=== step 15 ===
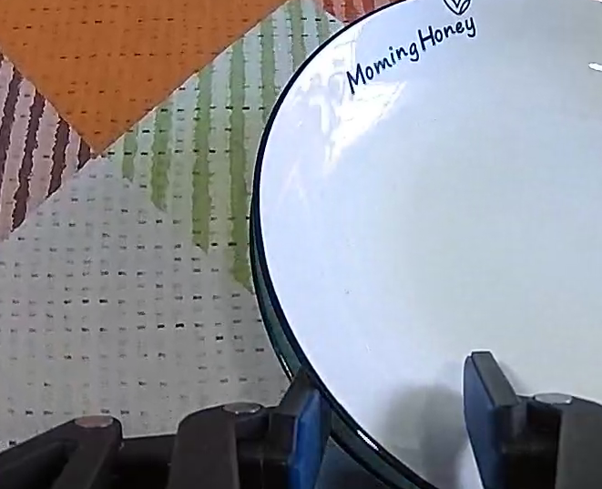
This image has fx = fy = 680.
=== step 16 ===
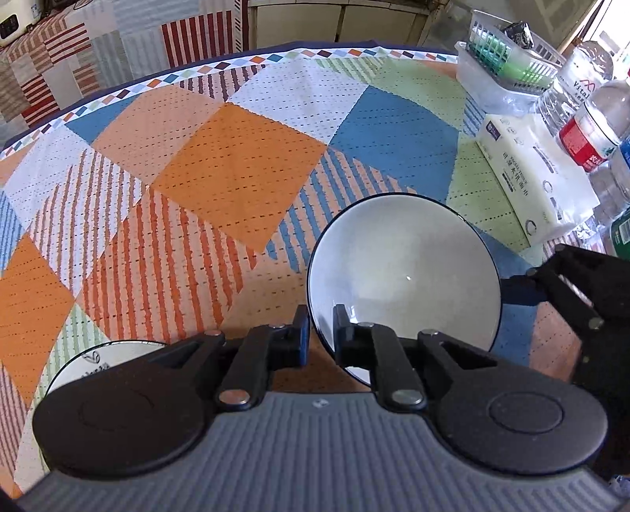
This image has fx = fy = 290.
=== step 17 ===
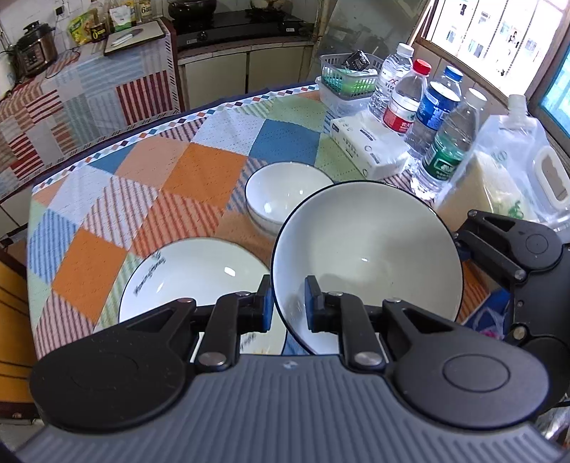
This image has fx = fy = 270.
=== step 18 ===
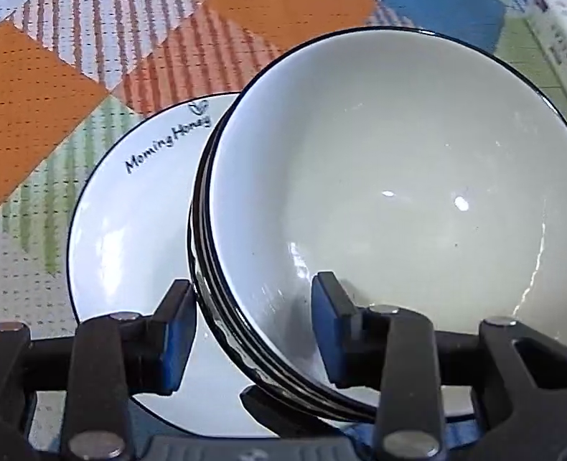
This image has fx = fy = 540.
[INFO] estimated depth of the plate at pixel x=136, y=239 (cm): 29.0
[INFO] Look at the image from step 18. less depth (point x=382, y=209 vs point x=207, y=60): point x=382, y=209
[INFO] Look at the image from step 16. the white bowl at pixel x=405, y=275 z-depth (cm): 17.8
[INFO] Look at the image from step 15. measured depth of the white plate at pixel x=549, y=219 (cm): 19.5
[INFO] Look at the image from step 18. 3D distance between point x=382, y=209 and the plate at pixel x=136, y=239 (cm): 16.1
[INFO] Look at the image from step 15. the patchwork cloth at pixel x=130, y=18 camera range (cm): 29.9
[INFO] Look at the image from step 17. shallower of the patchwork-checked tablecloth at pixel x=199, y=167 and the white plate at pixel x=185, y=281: white plate
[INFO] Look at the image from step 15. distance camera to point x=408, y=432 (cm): 15.4
